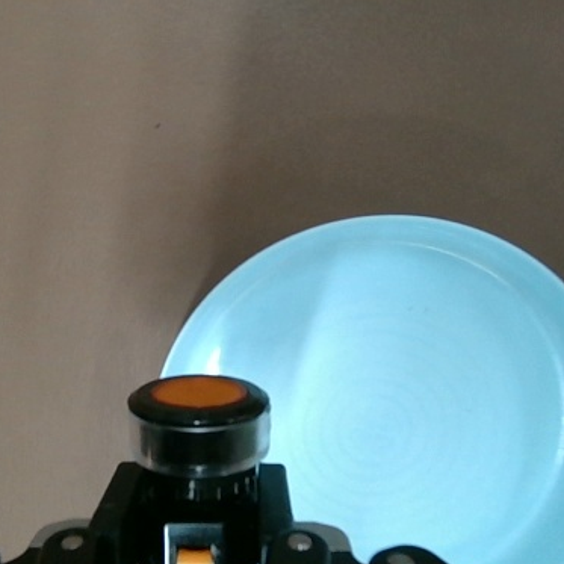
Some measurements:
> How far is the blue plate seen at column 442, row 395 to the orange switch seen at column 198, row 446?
14.2 centimetres.
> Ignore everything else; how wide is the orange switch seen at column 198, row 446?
3.1 centimetres.
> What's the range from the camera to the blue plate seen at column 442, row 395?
23.7 centimetres.
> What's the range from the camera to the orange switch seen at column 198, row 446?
12.9 centimetres.
